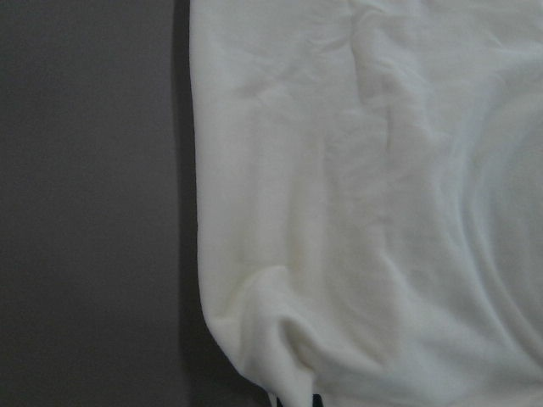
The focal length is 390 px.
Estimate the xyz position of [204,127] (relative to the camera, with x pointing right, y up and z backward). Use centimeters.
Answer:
(-3.0, 3.5, -17.6)

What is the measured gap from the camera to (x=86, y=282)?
6.20 inches

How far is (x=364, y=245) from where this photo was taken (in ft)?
0.595

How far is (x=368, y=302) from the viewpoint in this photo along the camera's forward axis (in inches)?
6.95

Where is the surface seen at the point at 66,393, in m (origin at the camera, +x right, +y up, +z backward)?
(-0.078, -0.072, -0.149)

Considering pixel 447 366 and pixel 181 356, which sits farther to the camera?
pixel 447 366

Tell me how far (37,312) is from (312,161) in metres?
0.130

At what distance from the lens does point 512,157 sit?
218 millimetres

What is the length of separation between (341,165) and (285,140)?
0.029 meters

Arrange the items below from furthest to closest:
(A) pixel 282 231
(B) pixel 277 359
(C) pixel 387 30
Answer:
(C) pixel 387 30
(A) pixel 282 231
(B) pixel 277 359

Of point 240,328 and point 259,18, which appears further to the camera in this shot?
point 259,18

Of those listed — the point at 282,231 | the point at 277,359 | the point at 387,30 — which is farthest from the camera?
the point at 387,30

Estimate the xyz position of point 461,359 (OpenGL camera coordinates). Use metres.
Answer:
(0.089, -0.073, -0.186)

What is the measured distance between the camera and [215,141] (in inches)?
6.95

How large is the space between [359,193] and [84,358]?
13.5 cm

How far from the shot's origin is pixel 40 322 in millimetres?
151

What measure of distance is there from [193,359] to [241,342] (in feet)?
0.069

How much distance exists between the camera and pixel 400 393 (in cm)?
17.6

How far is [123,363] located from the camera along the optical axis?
6.15 inches

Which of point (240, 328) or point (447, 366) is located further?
point (447, 366)

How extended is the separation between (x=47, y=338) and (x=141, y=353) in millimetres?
35

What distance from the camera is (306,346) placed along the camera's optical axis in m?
0.165

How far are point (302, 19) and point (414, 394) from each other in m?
0.184
